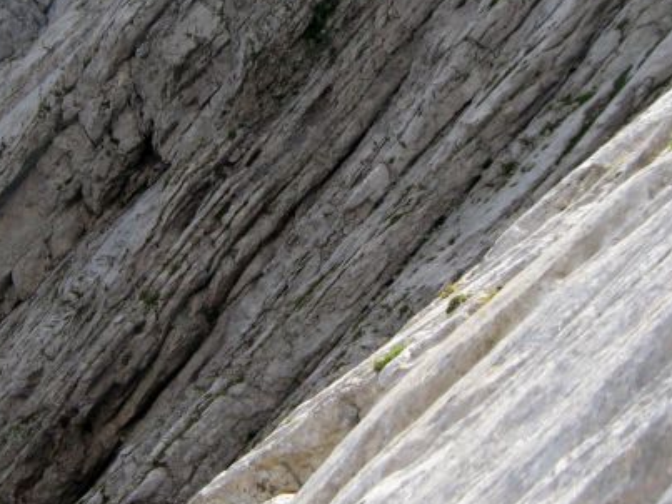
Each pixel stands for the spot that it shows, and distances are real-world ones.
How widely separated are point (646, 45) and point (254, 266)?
12.0m

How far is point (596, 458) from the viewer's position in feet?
23.4

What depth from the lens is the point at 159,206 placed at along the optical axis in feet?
103

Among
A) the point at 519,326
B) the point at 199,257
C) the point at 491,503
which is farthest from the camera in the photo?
the point at 199,257

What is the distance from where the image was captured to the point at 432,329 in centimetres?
1474

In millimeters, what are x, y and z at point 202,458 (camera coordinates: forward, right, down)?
(25736, -3356, 5177)

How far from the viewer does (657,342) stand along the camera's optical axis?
25.1 ft

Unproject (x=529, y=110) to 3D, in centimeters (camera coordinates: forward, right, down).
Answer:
(2484, 456, -331)

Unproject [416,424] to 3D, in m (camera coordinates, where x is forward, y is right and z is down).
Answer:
(10.92, 0.84, 1.83)

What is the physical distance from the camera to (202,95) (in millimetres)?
32262

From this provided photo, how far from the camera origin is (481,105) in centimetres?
2561

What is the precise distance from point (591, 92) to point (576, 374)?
1589cm

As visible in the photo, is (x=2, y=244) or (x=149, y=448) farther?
(x=2, y=244)

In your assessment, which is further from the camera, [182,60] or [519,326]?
[182,60]

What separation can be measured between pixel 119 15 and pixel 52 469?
14420 millimetres

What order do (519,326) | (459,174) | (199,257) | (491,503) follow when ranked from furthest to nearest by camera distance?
(199,257) > (459,174) > (519,326) > (491,503)

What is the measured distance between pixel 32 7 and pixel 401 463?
4784 centimetres

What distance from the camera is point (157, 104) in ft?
106

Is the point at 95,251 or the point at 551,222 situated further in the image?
the point at 95,251

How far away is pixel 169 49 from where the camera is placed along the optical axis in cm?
3255

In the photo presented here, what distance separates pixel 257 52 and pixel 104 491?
13.8 meters

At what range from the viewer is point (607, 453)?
7032 mm

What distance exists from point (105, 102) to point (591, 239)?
77.9ft
